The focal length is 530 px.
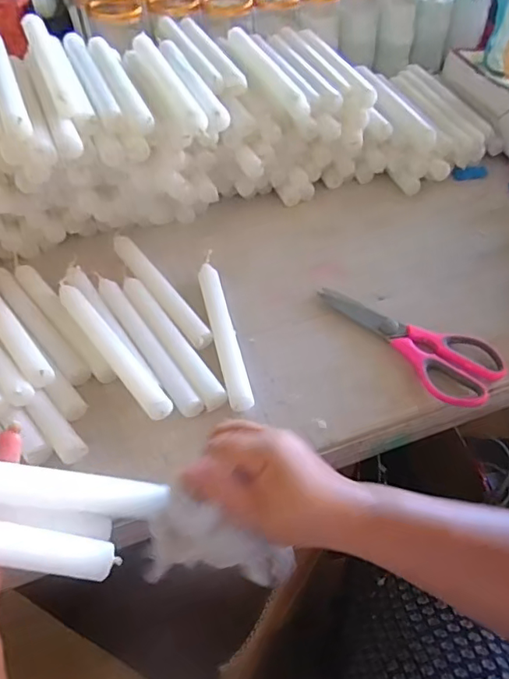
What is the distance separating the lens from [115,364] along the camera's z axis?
483 mm

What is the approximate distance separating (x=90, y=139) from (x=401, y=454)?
27.39 inches

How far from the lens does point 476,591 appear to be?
318mm

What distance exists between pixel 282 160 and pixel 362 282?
0.181 meters

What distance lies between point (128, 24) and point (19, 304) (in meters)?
0.452

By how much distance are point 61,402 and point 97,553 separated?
0.210 m

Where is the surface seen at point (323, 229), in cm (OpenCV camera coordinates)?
(8.8, -13.0, 67.3)

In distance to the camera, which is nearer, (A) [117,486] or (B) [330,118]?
(A) [117,486]

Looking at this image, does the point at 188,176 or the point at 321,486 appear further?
the point at 188,176

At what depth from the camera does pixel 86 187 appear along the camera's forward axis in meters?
0.590

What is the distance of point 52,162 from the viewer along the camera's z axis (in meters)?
0.523

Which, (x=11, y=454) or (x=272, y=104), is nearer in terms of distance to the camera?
(x=11, y=454)

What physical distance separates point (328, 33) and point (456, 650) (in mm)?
857

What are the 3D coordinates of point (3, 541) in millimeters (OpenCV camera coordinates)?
(-135, 111, 284)

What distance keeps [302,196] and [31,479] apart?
523 mm

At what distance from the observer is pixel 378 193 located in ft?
2.364

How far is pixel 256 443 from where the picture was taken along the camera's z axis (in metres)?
0.322

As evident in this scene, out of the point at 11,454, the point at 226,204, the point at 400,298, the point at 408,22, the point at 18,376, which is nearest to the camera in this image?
the point at 11,454

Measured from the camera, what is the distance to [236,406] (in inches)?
18.94

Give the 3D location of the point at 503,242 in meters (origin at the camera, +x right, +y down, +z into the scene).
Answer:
(0.297, -0.112, 0.629)

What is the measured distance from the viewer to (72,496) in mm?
311

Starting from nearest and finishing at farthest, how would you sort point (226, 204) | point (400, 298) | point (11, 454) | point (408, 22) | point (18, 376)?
point (11, 454) < point (18, 376) < point (400, 298) < point (226, 204) < point (408, 22)

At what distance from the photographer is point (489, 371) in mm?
500
